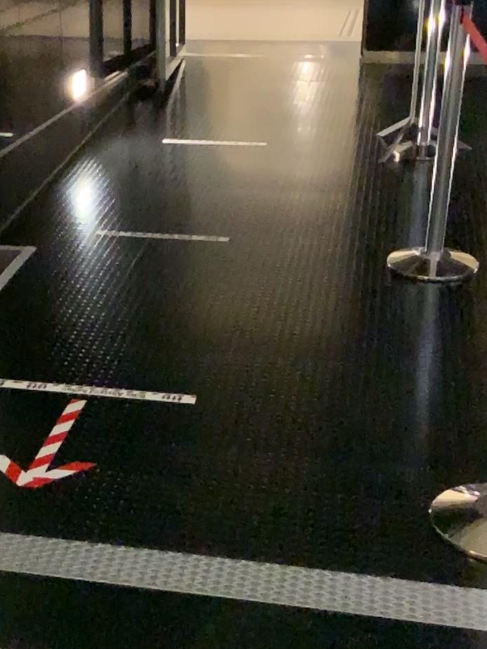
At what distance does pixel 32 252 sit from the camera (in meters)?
4.72

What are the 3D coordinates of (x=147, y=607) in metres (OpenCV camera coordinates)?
(-0.22, 0.65, 2.53)

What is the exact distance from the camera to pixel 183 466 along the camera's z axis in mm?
3086

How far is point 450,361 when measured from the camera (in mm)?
3703

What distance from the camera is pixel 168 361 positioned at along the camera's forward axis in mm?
3761

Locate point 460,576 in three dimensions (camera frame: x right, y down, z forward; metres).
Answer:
(0.51, 0.60, 2.67)

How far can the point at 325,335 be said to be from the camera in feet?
13.1

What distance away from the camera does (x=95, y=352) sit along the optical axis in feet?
12.5

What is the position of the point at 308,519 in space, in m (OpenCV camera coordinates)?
(0.17, 0.50, 2.87)

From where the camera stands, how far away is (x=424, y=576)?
105 inches

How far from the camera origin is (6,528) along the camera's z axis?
2.78 m

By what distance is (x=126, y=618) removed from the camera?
98.3 inches
